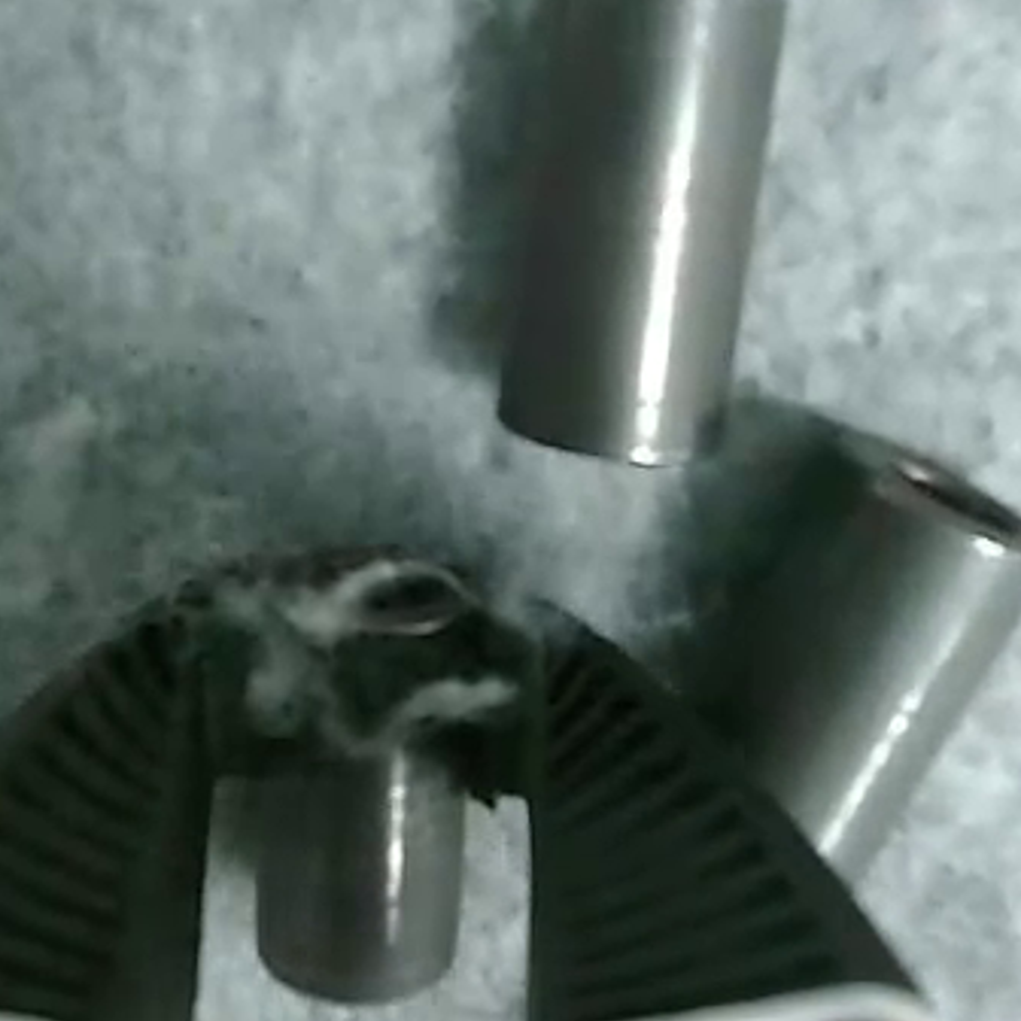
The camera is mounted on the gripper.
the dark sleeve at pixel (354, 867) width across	0.017 metres.
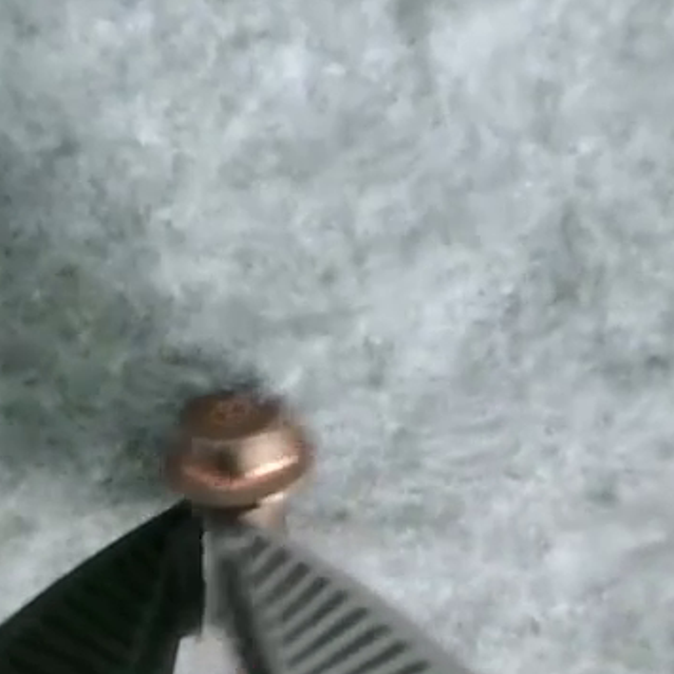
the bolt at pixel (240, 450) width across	0.019 metres.
